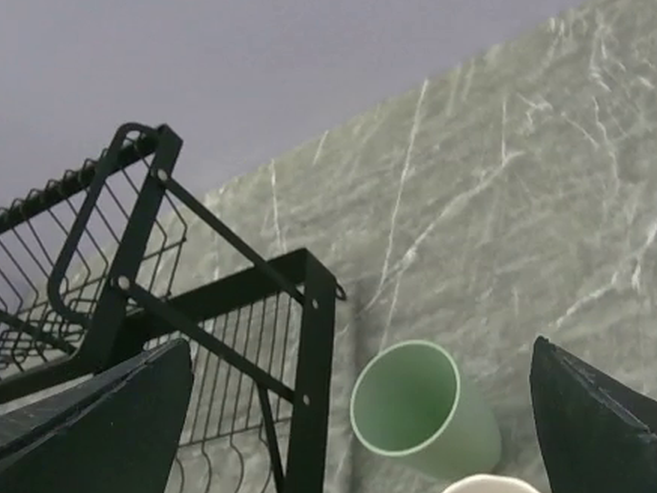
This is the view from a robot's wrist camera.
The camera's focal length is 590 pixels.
<question>Find the distance between point 447,217 and the camera.
1: 60 in 2: 23 in 3: 37 in 4: 14 in</question>
<answer>2</answer>
<question>Under 2 in from the camera, point 630,423?
1: Yes 2: No</question>
<answer>2</answer>
<question>Depth-wise, point 197,119 or point 635,277: which comes first?
1: point 635,277 2: point 197,119</question>
<answer>1</answer>
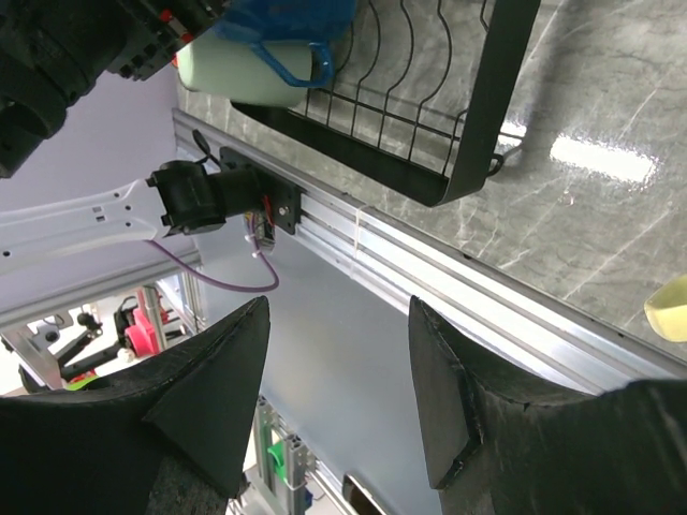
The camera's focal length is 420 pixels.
<question>Find the distance between point 265,386 and the camera.
1: 68 in 2: 142 in 3: 33 in</question>
<answer>3</answer>
<question>Under 8 in from the camera, point 222,371?
1: No 2: Yes</question>
<answer>2</answer>
<question>Depth-wise, point 64,135 or point 476,239: which comes first?
1: point 476,239 2: point 64,135</question>
<answer>1</answer>
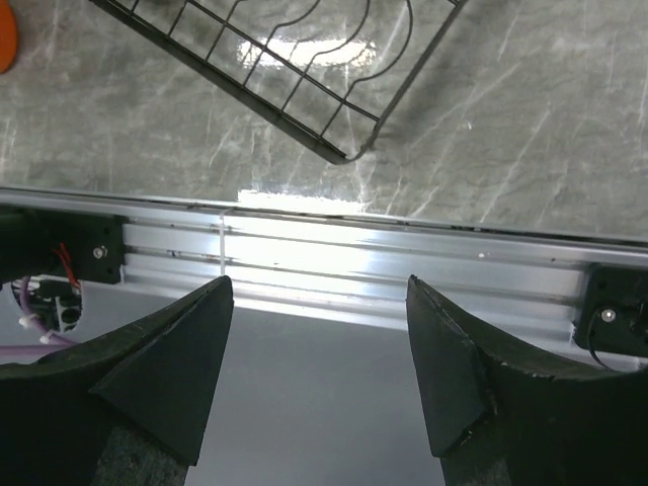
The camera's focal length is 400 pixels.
<question>Find the distance between point 388,150 and the camera.
1: 22 in 2: 12 in</question>
<answer>2</answer>
<question>Under 7.6 in from the camera, point 351,471?
1: No 2: Yes</question>
<answer>1</answer>
<question>Depth-wise, point 90,392 or point 398,58: which comes first?
1: point 398,58 2: point 90,392</question>
<answer>2</answer>
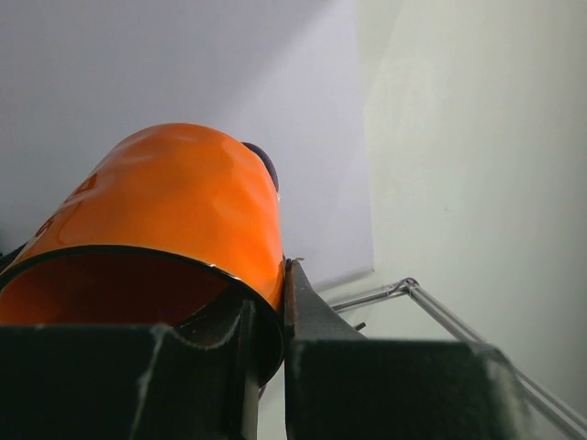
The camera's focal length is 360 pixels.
<question>Find the distance between point 358,115 and the camera.
1: 21 in 2: 37 in</question>
<answer>2</answer>
<question>Under 80 in from the camera, point 426,162?
1: No 2: Yes</question>
<answer>2</answer>
<question>Depth-wise, point 247,19 or point 471,253: which comes first?
1: point 247,19 2: point 471,253</question>
<answer>1</answer>
